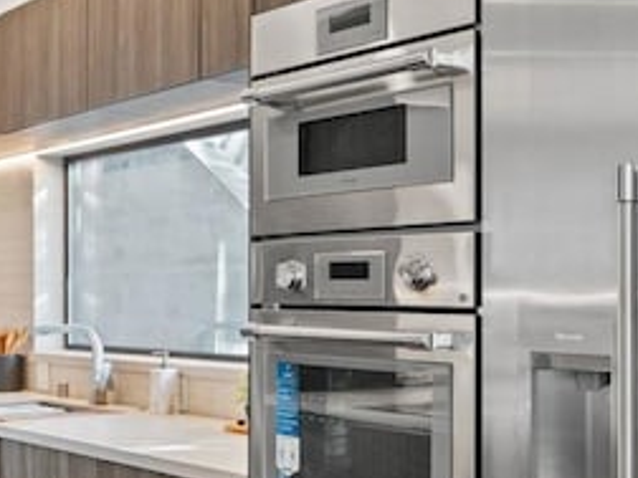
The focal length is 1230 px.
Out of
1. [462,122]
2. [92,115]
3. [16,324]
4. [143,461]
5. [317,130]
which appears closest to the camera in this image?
[462,122]

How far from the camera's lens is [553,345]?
1.86 meters

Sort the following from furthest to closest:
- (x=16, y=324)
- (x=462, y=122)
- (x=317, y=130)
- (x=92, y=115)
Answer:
(x=16, y=324)
(x=92, y=115)
(x=317, y=130)
(x=462, y=122)

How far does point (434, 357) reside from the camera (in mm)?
2107

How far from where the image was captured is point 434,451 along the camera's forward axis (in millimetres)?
2120

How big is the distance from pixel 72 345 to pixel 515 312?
3.61 metres

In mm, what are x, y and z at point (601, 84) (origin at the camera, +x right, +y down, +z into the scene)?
(418, -230, 1794)

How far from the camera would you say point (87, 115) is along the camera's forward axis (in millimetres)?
4153

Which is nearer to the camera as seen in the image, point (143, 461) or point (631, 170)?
point (631, 170)

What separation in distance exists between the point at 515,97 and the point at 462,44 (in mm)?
171

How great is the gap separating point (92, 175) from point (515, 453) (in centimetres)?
357

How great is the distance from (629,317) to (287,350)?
1.03 m

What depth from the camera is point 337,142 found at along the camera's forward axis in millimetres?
2447

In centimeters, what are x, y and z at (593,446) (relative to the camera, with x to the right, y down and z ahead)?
(41, 31, 180)

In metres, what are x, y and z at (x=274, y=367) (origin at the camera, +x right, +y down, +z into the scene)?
(-0.09, 0.27, 2.57)

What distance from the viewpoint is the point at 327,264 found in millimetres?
2419

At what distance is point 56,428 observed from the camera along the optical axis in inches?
148

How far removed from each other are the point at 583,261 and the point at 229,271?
2604mm

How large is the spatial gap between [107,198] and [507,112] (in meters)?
3.33

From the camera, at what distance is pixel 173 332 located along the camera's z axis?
15.2 feet

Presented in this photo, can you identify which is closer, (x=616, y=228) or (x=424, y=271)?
(x=616, y=228)

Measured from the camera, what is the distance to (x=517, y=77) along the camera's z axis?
1956mm
